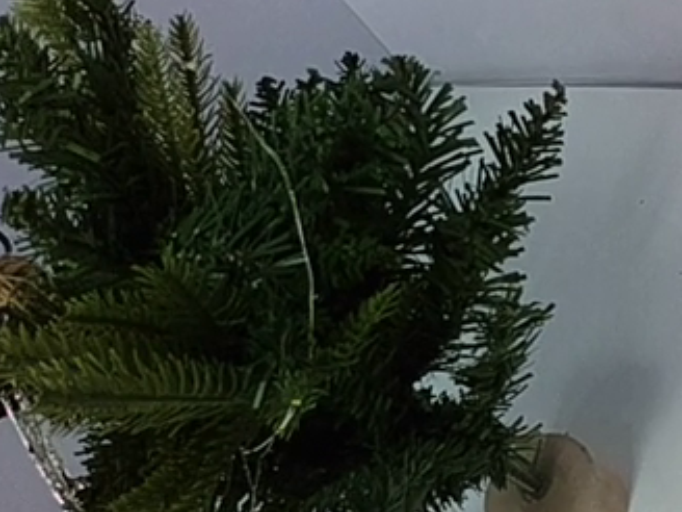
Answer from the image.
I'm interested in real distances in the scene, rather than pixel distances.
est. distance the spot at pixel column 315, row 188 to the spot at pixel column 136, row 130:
0.073m
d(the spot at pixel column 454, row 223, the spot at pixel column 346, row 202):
0.037m
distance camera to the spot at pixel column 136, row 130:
0.227m
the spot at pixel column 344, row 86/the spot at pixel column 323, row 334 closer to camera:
the spot at pixel column 323, row 334
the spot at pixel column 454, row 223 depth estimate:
0.218m
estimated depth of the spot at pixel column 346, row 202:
0.202m
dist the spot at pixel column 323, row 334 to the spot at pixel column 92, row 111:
0.107m
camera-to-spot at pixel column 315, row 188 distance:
0.193m
